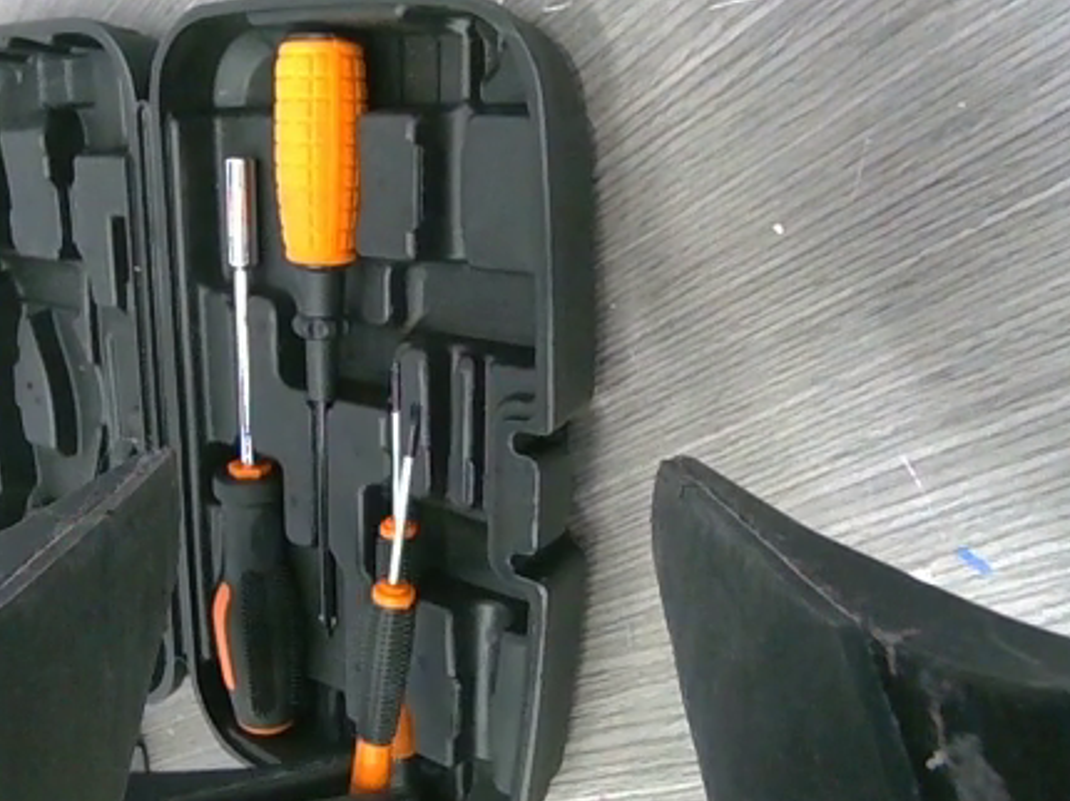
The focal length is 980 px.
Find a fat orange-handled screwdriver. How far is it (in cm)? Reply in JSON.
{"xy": [322, 90], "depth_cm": 26.4}
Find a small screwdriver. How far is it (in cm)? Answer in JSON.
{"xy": [394, 595], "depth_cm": 27.8}
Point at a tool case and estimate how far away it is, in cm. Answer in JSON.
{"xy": [78, 140], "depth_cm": 36.1}
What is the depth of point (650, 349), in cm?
25.3
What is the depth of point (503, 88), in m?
0.250
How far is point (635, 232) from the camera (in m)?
0.249
